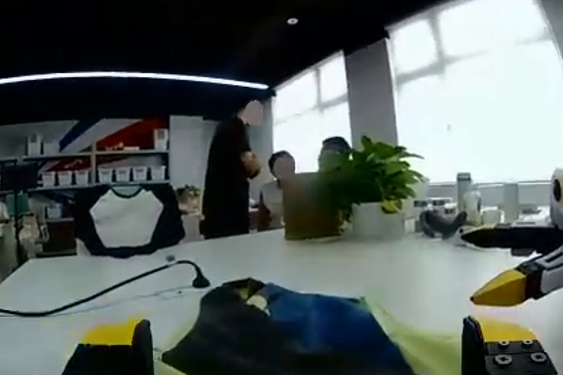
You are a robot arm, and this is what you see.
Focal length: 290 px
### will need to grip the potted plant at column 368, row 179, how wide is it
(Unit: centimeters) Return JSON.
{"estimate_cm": 31.3}

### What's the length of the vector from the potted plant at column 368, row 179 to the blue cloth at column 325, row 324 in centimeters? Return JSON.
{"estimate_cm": 68.1}

